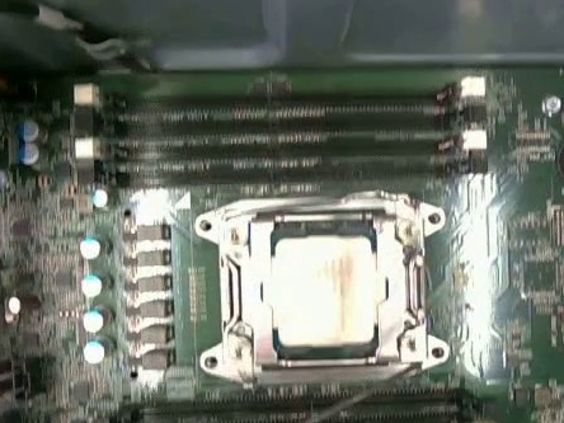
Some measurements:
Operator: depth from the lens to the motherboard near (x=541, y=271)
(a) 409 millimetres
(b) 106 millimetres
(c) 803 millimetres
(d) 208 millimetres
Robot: d
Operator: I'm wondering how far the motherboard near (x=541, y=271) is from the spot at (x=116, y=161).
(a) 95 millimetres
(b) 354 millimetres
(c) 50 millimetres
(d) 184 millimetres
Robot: d
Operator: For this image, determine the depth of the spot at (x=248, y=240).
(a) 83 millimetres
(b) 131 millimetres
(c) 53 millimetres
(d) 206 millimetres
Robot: d
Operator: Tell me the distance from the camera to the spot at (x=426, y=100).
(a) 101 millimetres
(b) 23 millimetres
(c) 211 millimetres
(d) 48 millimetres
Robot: c
